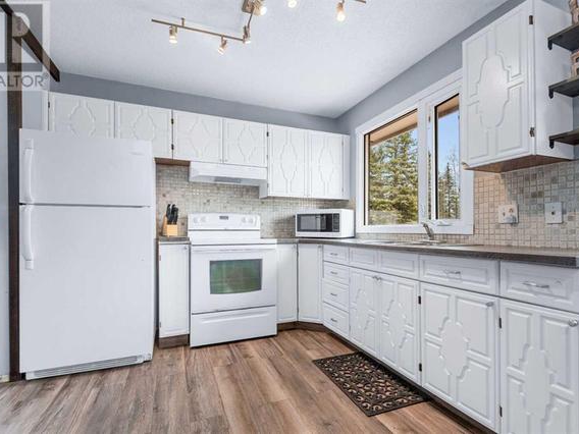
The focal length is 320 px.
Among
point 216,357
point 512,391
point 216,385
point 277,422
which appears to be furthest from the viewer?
point 216,357

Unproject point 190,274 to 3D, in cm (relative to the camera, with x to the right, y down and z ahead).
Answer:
(-92, 53, 295)

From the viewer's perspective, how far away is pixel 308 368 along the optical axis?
240 centimetres

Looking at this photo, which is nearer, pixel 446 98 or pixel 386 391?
pixel 386 391

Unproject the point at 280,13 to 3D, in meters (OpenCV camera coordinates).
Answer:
(-0.06, -1.41, 2.19)

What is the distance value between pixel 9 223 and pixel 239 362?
196cm

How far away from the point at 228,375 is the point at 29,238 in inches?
67.1

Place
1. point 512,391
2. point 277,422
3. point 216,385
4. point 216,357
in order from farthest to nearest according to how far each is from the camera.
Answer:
point 216,357 > point 216,385 > point 277,422 > point 512,391

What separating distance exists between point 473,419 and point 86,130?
141 inches

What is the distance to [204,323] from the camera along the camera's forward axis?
115 inches

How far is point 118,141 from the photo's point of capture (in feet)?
8.19

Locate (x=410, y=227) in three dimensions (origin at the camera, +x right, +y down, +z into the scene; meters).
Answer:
(1.11, 0.10, 2.86)

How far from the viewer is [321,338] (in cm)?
308

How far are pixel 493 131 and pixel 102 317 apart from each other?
2950mm

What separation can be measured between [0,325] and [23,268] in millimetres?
425

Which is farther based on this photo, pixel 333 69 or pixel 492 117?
pixel 333 69

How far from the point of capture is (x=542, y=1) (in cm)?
167

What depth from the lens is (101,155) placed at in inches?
96.1

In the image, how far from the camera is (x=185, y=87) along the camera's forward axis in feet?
11.0

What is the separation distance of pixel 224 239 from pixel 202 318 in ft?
2.44

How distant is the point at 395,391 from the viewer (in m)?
2.02

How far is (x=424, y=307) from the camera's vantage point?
189cm

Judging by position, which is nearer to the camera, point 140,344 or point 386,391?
point 386,391
